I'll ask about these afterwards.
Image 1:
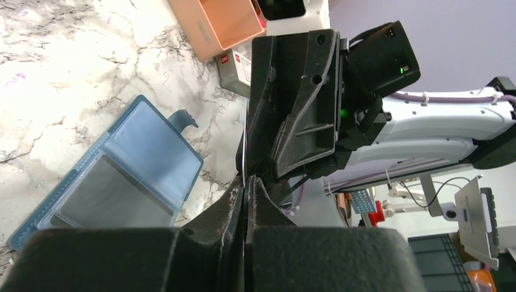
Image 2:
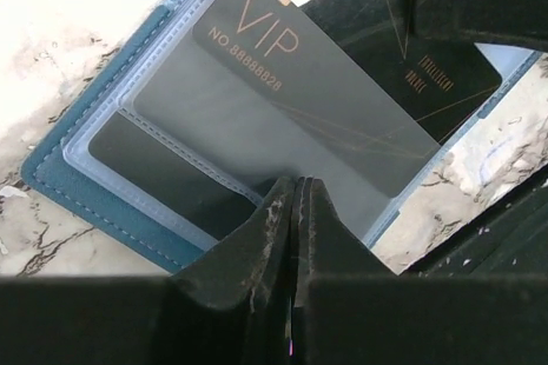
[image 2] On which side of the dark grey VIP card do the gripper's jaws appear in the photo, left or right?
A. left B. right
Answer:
B
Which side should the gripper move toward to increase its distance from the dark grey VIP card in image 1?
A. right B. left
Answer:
A
